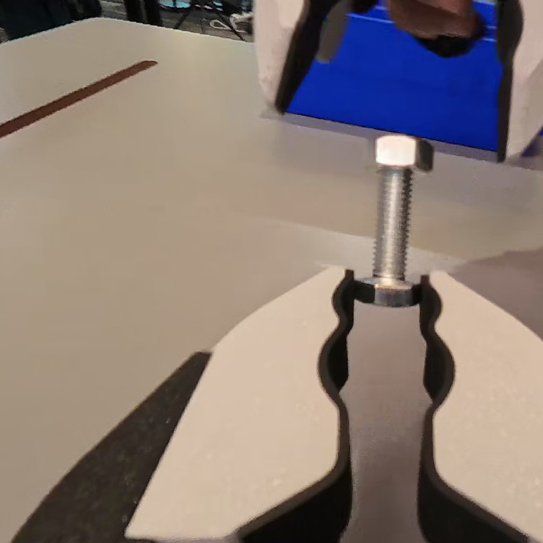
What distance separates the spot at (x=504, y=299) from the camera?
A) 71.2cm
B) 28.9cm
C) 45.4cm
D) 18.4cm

B) 28.9cm

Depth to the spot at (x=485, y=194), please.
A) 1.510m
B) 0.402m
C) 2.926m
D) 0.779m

B) 0.402m

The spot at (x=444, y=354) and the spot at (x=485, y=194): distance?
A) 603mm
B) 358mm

B) 358mm

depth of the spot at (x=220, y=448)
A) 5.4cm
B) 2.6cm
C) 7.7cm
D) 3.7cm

C) 7.7cm

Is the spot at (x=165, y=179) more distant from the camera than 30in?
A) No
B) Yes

A) No

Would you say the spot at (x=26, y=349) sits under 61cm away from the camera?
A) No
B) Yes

B) Yes

